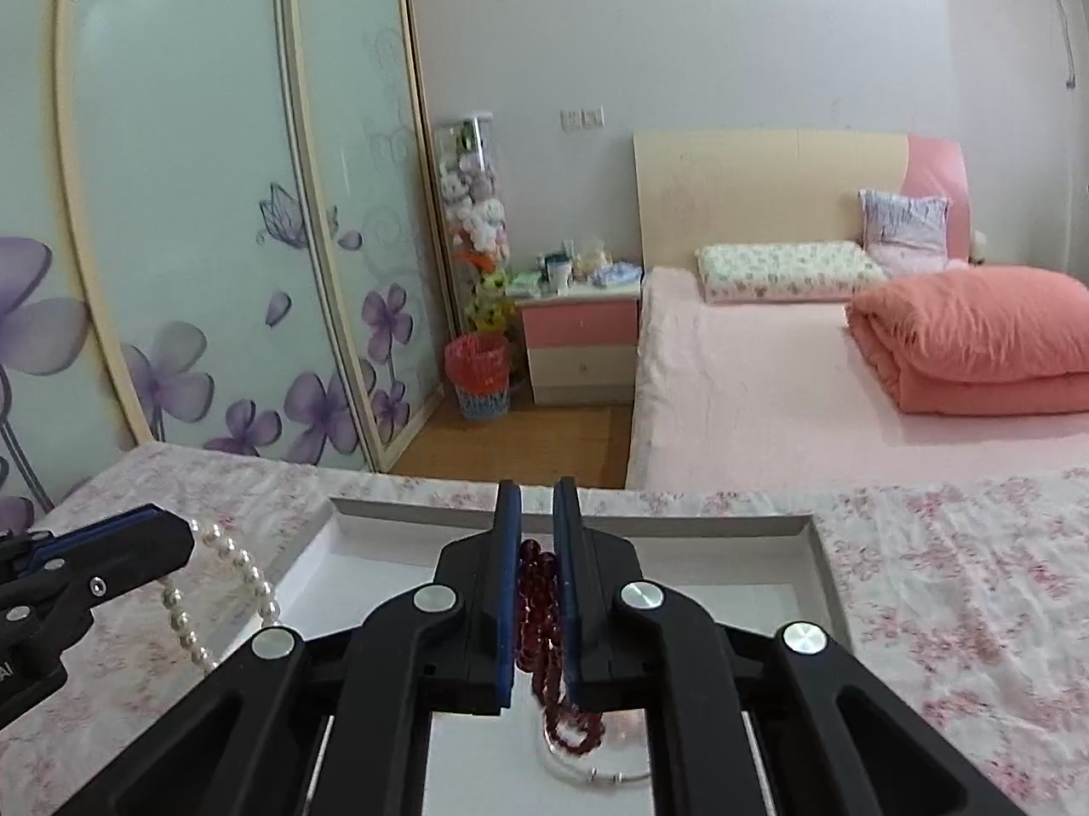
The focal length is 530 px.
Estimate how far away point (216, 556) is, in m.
0.34
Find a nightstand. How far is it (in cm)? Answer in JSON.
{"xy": [578, 334], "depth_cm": 192.5}
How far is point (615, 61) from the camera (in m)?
1.82
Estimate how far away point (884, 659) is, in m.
0.20
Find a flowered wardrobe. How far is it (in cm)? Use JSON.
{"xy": [143, 208], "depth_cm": 83.8}
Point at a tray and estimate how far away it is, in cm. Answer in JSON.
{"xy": [497, 799], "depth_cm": 16.9}
